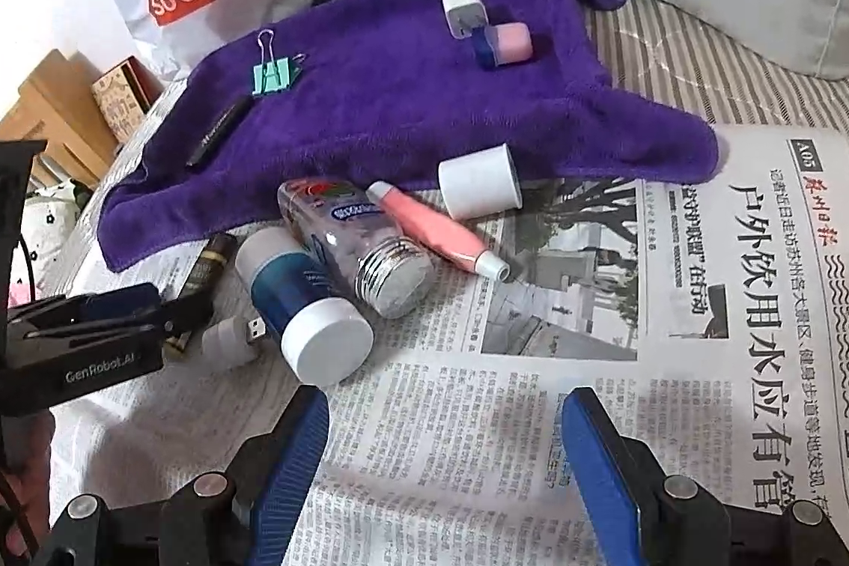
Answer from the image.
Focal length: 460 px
How wide is the white cap at pixel (x=479, y=182), so I know how far to open the claw in inches?
Answer: 1.3 inches.
Estimate the distance between the camera and the pink tube at pixel (x=436, y=233). Give it in inches.
Answer: 7.8 inches.
How far would I have to move to get from the small white plug at pixel (x=234, y=339) to the pink tube at pixel (x=436, y=233) in a straight line in inches?
Answer: 4.1 inches.
